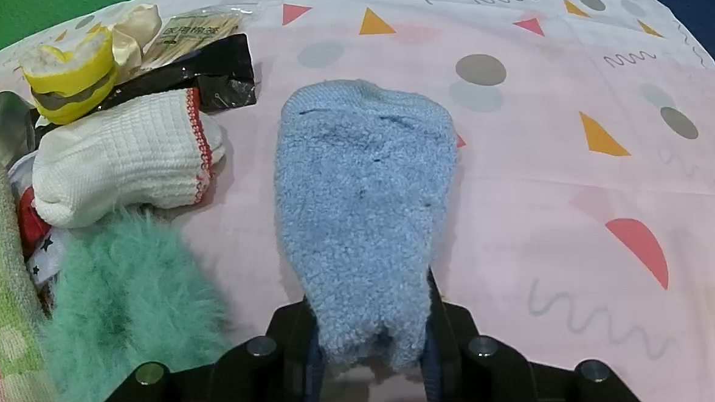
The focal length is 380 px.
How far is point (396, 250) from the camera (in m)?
0.101
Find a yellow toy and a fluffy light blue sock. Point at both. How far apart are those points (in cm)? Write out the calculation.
Yellow toy: pixel (71, 78), depth ≈ 12.1 cm
Fluffy light blue sock: pixel (369, 206), depth ≈ 11.3 cm
Difference across the image ≈ 13.9 cm
Depth difference = 12.1 - 11.3 = 0.8 cm
Straight-line distance = sqrt(difference across the image^2 + depth difference^2) = sqrt(13.9^2 + 0.8^2) = 13.9 cm
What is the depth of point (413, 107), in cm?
14.4
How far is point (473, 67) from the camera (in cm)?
21.4
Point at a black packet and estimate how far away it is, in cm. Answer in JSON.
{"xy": [217, 78], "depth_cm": 19.3}
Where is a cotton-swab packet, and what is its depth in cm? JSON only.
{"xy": [199, 36], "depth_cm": 24.1}
